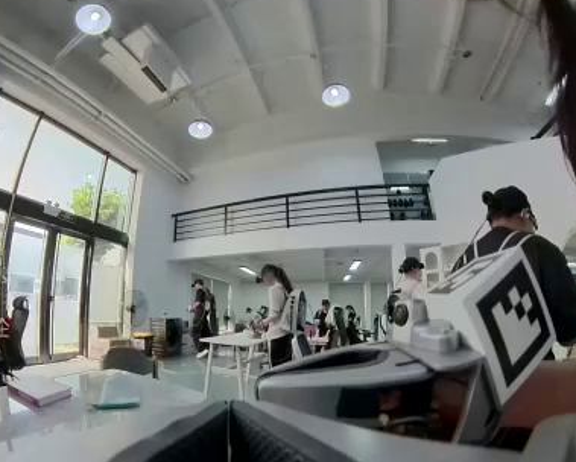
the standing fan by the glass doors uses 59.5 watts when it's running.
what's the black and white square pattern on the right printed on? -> a white cube-like block
depth from camera for the spot at pixel [66, 174]
Give it in feet. Number only. -> 9.9
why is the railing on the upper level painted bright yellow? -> it isn't yellow, the railing up there is black.
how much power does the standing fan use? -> it uses 59.5 watts when it's running.
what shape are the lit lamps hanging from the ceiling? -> they look round.
